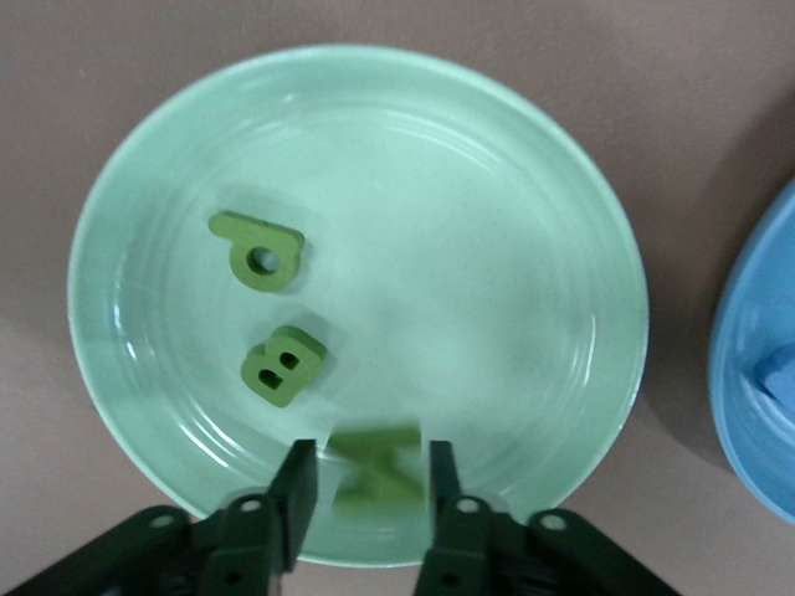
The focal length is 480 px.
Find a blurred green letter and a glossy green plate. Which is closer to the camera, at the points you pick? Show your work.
Blurred green letter: pixel (373, 468), depth ≈ 17.4 cm
Glossy green plate: pixel (548, 186), depth ≈ 15.1 cm
Comparison: 15.1 < 17.4
Closer to the camera: glossy green plate
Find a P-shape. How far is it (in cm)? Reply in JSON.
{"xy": [256, 250], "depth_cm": 17.2}
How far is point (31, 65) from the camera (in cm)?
15.9
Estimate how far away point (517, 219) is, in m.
0.166
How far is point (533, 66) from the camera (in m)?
0.154
